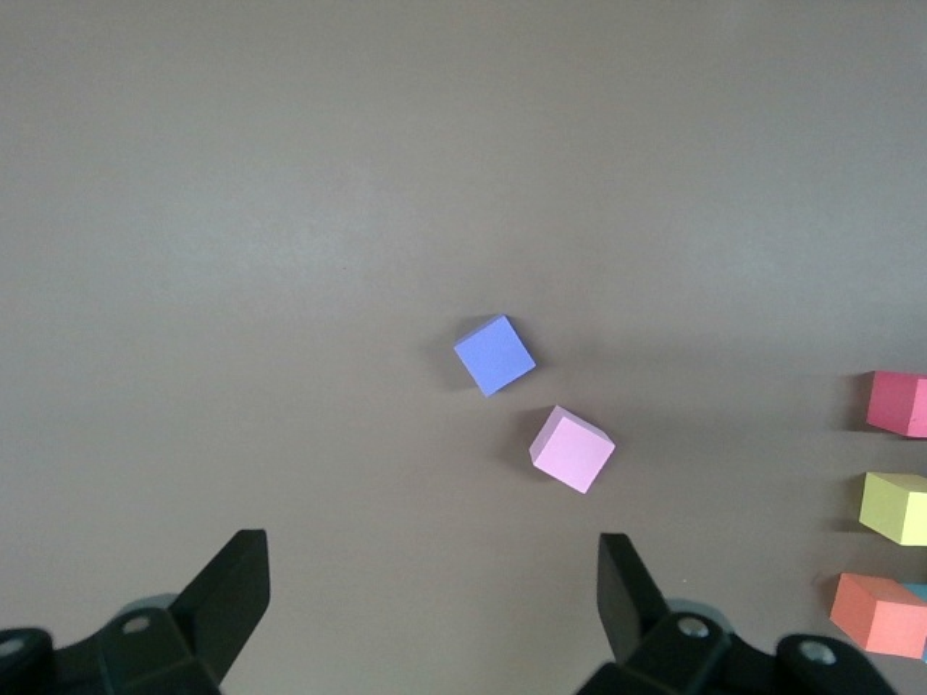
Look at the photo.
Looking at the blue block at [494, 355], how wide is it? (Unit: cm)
5.8

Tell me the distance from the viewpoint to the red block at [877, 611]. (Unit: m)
0.604

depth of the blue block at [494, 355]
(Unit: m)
0.561

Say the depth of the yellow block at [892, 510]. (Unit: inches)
23.7

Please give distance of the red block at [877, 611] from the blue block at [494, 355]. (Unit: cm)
50.3

